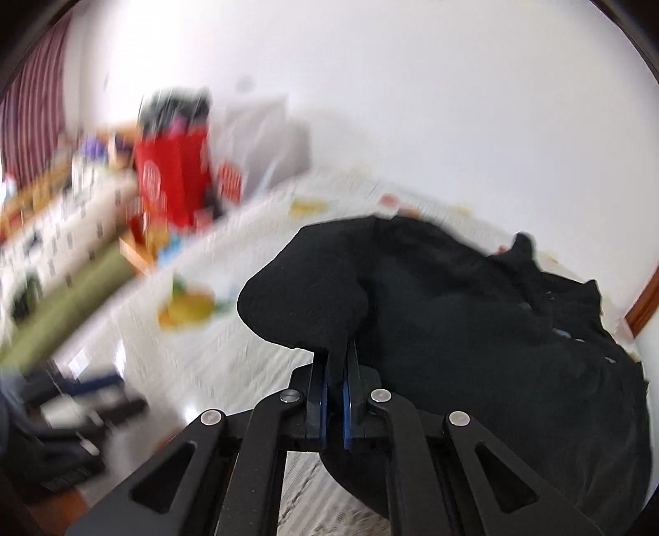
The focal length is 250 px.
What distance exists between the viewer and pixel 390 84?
37.5 cm

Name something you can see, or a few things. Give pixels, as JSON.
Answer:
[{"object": "black garment", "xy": [474, 322]}]

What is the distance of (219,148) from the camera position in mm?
467

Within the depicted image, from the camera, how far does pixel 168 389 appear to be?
14.1 centimetres

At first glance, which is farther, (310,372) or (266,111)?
(266,111)

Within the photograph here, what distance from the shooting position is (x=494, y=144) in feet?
1.17

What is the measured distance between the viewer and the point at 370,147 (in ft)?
1.55

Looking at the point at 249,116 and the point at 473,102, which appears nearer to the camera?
the point at 473,102

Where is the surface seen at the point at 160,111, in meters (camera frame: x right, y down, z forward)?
(-0.439, -0.416, 0.407)

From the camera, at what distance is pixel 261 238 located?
0.932 ft

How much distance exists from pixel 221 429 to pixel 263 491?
0.087 ft

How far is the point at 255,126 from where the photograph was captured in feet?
1.43

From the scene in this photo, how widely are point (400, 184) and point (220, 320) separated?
43.2 centimetres

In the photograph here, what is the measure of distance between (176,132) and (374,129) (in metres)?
0.44

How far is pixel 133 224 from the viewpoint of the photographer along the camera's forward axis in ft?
1.56

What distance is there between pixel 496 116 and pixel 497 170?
105 mm

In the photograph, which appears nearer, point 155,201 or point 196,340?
point 196,340

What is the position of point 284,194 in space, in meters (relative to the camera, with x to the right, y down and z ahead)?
(-0.083, -0.132, 0.370)
